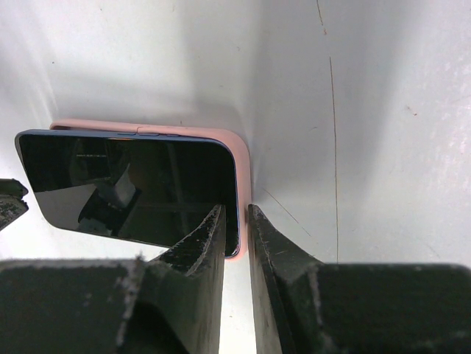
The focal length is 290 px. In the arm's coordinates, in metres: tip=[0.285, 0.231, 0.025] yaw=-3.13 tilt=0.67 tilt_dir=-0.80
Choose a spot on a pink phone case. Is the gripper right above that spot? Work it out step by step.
Pink phone case: at (236, 145)
Spot straight below the gripper: (234, 211)
Offset right in the picture ≈ 0.000 m
Offset up in the picture ≈ 0.035 m
Picture right, in the arm's axes = (cos(yaw), sin(yaw)) = (cos(-3.13), sin(-3.13)) = (-1.000, -0.012)
Picture up, in the arm's axes = (-sin(yaw), cos(yaw)) = (0.012, -1.000)
Move = offset right × picture right + offset up × picture up = 0.000 × (-1.000, -0.012) + 0.035 × (0.012, -1.000) = (0.000, -0.035) m
Target = tip + move = (0.285, 0.231) + (0.000, -0.035) = (0.285, 0.196) m
Length of the move = √(0.000² + (-0.035)²) = 0.035 m
Lined up (within 0.02 m)? 0.035 ≥ 0.02, so no
